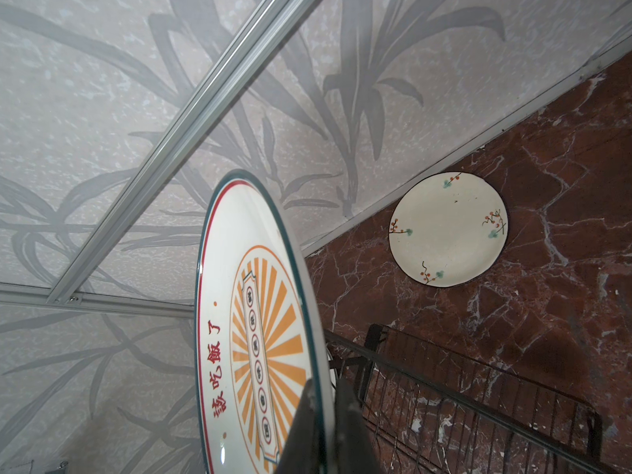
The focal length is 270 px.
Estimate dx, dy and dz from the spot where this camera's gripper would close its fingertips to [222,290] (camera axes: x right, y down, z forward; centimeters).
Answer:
(-7.3, -1.4, 10.4)

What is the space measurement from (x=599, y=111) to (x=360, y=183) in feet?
1.242

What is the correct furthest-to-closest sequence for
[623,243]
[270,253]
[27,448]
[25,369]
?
[25,369], [27,448], [623,243], [270,253]

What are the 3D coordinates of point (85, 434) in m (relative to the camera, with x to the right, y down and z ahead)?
(-0.509, 0.408, 0.603)

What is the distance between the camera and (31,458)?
0.536 meters

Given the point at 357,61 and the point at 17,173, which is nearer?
the point at 357,61

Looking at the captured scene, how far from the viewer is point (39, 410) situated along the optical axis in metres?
0.569

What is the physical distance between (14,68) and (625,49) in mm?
798

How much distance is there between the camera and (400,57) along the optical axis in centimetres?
37.0

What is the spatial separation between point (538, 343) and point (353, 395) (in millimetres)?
414

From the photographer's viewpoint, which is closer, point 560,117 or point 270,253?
point 270,253

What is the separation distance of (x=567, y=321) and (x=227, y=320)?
431 mm

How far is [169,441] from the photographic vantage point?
704 mm

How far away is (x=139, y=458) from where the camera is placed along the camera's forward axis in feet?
2.133

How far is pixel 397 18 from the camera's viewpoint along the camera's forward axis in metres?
0.331

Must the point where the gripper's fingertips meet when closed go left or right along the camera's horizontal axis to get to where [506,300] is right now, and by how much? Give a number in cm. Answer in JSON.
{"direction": "right", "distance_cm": 28.6}

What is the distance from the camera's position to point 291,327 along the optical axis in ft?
0.393

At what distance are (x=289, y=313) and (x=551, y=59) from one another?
22.17 inches

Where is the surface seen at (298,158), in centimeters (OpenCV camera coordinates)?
(-3.2, -13.0, 48.0)

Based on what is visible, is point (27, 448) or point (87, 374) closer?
point (27, 448)

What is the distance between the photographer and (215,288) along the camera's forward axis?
20.5 centimetres

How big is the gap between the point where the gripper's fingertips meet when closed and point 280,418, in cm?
5.2

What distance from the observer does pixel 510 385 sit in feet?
1.198

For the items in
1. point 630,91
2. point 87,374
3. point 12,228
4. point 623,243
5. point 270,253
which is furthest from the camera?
point 87,374

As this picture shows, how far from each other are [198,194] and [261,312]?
415mm

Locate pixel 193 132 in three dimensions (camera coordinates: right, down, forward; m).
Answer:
(-0.161, -0.127, 0.357)

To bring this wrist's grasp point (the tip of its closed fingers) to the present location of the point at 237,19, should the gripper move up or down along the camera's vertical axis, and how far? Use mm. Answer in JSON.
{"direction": "up", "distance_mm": 277}
